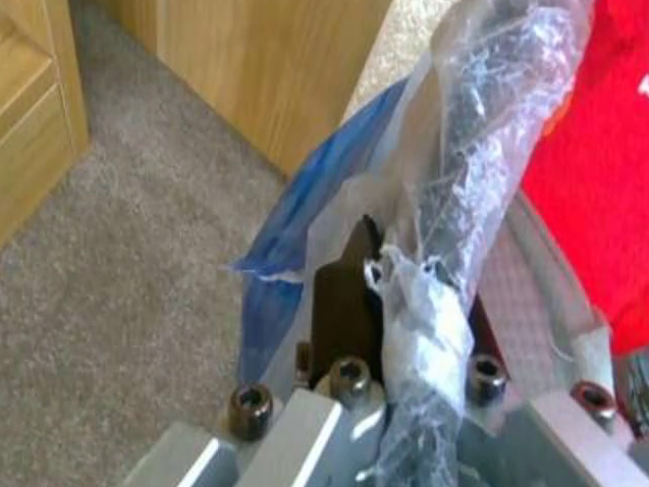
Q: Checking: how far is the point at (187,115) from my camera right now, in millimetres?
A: Approximately 393 millimetres
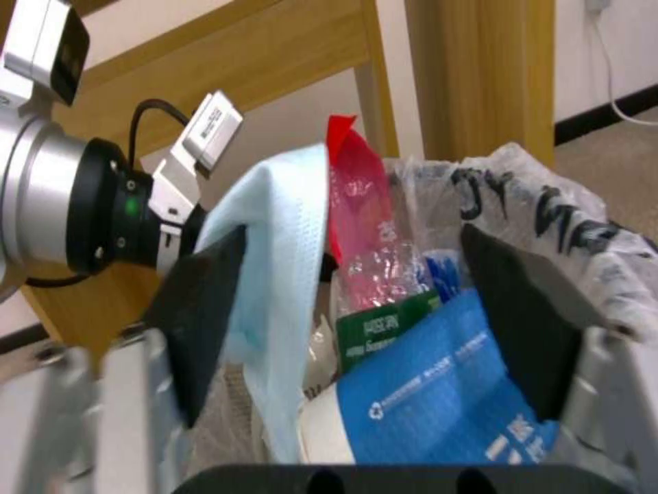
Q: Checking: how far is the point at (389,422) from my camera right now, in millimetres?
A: Approximately 158 millimetres
